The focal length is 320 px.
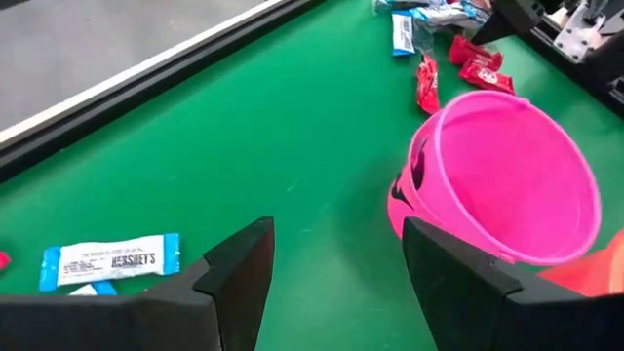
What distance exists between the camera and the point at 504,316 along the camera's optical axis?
59mm

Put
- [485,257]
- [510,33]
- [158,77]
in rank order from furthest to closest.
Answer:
[510,33], [158,77], [485,257]

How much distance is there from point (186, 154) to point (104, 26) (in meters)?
1.468

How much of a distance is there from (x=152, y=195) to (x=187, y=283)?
251 mm

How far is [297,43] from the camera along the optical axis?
396 mm

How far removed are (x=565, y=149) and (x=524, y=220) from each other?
73 mm

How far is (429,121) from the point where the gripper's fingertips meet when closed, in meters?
0.186

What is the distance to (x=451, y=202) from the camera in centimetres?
21.8

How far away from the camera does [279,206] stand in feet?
1.005

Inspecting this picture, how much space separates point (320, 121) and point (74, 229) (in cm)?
25.1

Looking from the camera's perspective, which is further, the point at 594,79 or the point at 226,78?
the point at 594,79

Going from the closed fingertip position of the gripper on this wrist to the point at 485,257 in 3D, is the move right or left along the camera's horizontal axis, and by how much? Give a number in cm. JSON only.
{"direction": "right", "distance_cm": 3.0}

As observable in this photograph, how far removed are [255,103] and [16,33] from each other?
5.017ft

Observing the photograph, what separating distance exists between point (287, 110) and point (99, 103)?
0.181m

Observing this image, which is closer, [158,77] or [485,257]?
[485,257]

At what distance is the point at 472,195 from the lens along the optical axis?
357mm

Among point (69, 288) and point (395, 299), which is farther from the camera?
point (395, 299)

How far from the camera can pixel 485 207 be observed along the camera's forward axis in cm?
34.8

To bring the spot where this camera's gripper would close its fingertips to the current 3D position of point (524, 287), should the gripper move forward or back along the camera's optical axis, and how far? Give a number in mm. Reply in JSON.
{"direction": "back", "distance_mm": 49}

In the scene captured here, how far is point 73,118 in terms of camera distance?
0.282 m

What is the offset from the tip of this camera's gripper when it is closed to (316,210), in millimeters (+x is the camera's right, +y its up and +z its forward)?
(-8, -12, 205)

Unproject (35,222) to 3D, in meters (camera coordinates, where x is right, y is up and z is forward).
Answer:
(-0.224, -0.036, 0.252)

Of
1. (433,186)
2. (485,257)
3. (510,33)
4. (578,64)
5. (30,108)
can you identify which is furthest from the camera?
(30,108)

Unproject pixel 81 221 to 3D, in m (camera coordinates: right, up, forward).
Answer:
(-0.193, -0.036, 0.260)

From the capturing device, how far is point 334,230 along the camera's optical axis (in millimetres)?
310

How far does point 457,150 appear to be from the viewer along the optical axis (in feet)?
1.091

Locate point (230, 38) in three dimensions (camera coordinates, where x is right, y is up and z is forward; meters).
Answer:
(-0.096, 0.161, 0.361)
